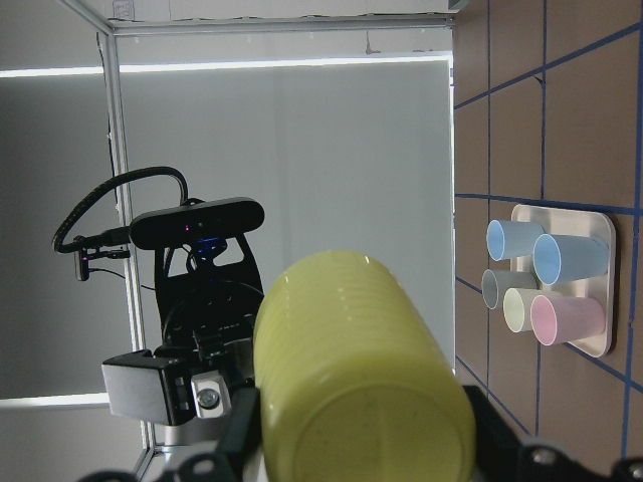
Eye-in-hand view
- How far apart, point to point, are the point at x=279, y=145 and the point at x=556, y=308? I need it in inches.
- 60.9in.
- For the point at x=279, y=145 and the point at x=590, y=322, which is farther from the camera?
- The point at x=279, y=145.
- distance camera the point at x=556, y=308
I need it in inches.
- 27.0in.
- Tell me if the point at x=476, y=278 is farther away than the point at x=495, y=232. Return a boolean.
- True
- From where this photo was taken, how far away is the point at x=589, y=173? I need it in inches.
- 28.2in.
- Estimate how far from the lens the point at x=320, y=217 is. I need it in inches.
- 82.9in.
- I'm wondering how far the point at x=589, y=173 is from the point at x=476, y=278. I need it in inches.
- 20.5in.
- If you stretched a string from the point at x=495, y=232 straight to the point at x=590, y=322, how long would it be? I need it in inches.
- 9.7in.
